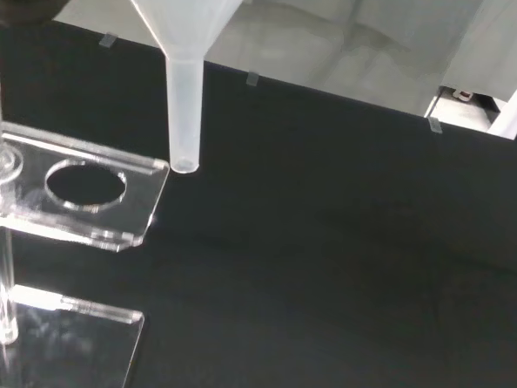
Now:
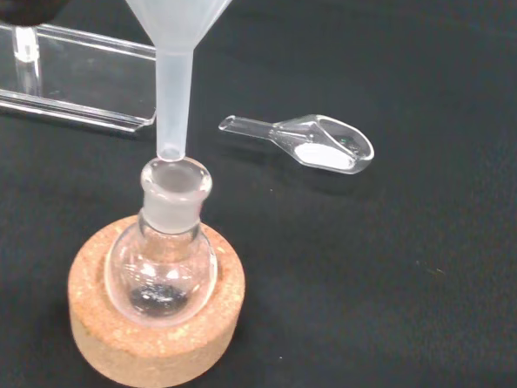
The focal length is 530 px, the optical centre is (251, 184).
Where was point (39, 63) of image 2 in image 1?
[18, 343]
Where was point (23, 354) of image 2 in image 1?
out of view
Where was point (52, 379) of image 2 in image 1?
out of view
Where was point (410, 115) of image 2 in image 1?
[356, 375]
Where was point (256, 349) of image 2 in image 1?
out of view
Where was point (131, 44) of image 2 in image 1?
[105, 307]
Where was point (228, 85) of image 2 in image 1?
[190, 349]
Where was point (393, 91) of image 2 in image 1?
[343, 343]
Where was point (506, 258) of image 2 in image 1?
out of view
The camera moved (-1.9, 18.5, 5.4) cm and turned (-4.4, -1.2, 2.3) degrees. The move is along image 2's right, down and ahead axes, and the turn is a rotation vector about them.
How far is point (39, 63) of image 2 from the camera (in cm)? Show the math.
Same point in image 1: (18, 343)
Lens distortion: small
Corrected for the turn = (18, 343) rotated by (4.4, 1.2, -2.3) degrees = (41, 307)
Disparity in y = 307 - 63 = 244 px
Pixels from centre = 307 - 184 = 123 px
Depth = (focal length * move down - pixels from centre * move ahead) / disparity = (530 * 18.5 - 123 * 5.4) / 244 = (9805 - 664.2) / 244 = 9140.8 / 244 = 37.5 cm
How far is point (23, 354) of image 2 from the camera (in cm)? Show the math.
Same point in image 1: out of view, so can't triangulate
Depth by eye ~ 23.4 cm
